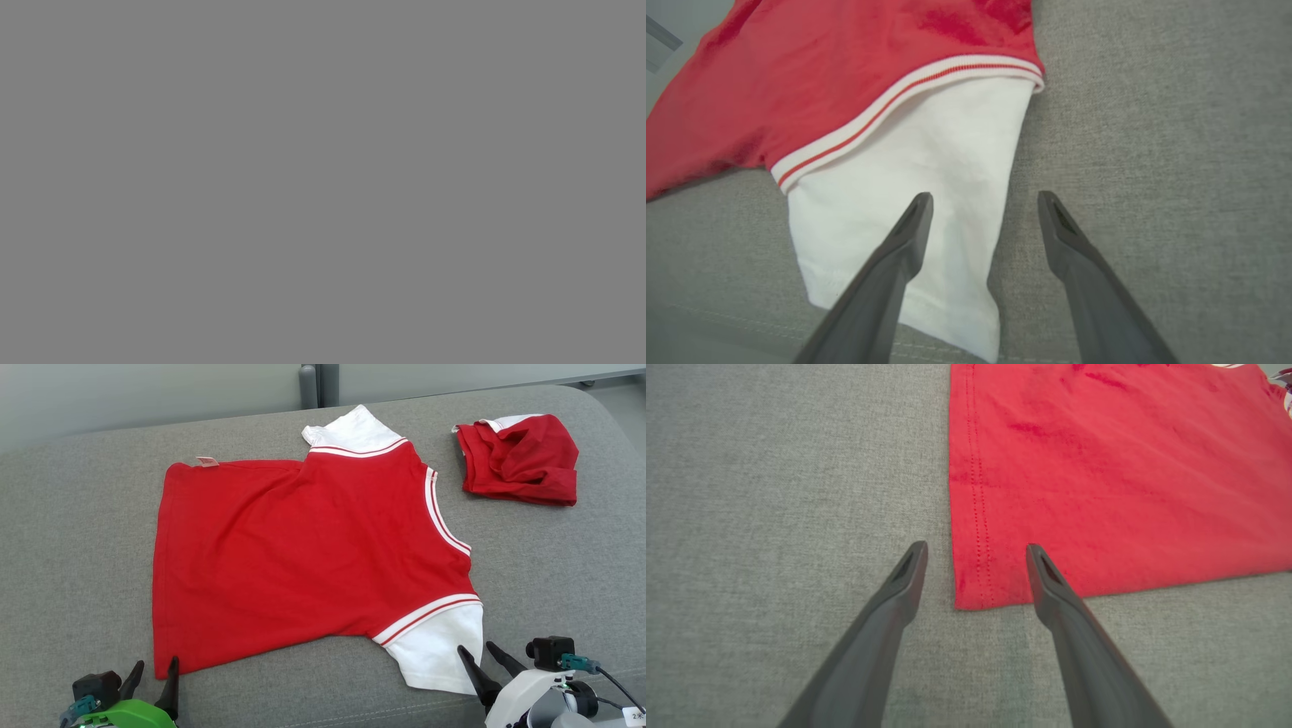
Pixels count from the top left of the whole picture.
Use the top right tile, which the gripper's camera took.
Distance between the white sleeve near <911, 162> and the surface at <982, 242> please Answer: Roughly 0.051 m.
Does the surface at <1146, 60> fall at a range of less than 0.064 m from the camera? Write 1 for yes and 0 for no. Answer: 0
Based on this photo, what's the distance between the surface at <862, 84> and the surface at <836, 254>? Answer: Roughly 0.091 m.
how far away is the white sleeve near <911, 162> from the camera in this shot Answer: Roughly 0.126 m.
